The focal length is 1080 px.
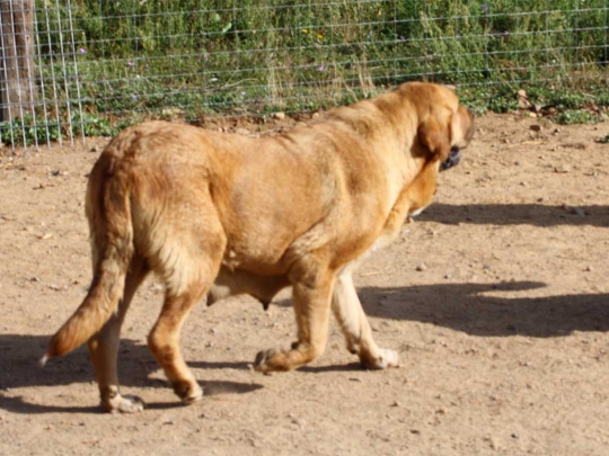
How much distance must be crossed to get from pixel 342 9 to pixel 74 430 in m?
7.70

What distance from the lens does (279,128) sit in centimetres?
1070

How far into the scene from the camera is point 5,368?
19.4ft

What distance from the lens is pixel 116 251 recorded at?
488 cm

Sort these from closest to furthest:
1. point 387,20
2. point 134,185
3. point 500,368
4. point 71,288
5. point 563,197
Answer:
point 134,185 → point 500,368 → point 71,288 → point 563,197 → point 387,20

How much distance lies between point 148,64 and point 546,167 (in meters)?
4.58

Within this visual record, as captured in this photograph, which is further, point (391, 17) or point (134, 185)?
point (391, 17)

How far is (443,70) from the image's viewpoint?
37.8 ft

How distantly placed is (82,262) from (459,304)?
271 centimetres

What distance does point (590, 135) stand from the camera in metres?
10.3

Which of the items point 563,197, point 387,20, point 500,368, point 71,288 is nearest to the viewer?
point 500,368

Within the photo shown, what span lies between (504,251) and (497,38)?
479 cm

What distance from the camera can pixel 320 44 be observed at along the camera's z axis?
467 inches

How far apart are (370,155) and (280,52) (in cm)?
669

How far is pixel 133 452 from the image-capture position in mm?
4870

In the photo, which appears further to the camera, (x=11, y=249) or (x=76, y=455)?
(x=11, y=249)

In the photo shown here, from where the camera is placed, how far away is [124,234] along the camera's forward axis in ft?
16.0

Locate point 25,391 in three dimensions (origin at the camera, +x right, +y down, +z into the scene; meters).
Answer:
(-1.45, 0.85, 5.63)

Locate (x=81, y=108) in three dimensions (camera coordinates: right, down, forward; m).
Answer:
(-2.23, -1.20, 10.86)

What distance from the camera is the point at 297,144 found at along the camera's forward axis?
542 cm

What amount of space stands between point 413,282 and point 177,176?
267cm

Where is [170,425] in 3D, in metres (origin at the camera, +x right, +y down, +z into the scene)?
(-0.63, 0.94, 5.14)

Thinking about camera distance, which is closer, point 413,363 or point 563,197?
point 413,363
